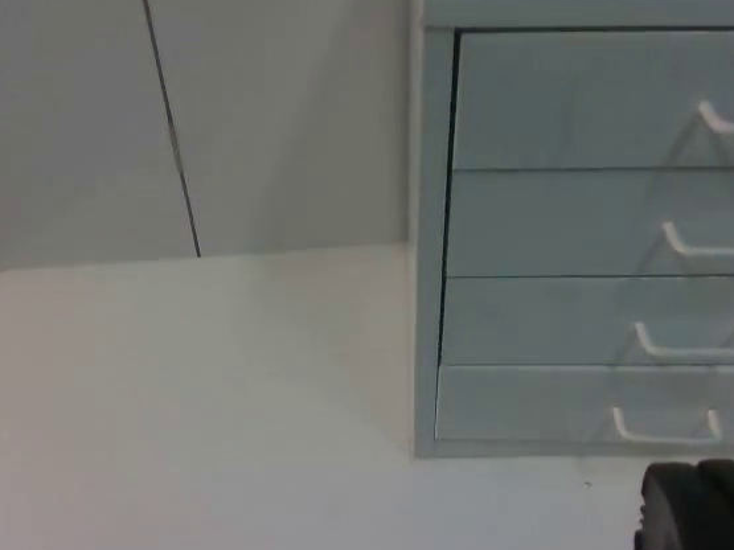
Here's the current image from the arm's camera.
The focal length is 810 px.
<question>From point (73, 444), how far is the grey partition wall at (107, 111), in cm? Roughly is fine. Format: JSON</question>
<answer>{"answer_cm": 27}</answer>
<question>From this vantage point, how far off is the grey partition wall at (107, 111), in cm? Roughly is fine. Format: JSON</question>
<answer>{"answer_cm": 67}</answer>
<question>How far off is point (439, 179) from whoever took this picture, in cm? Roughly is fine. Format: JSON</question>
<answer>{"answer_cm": 44}</answer>
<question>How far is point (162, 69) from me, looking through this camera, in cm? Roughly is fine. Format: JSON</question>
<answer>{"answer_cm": 65}</answer>
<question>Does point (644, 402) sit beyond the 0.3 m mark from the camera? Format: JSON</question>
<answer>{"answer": true}</answer>
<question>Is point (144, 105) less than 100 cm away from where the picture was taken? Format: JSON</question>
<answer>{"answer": true}</answer>
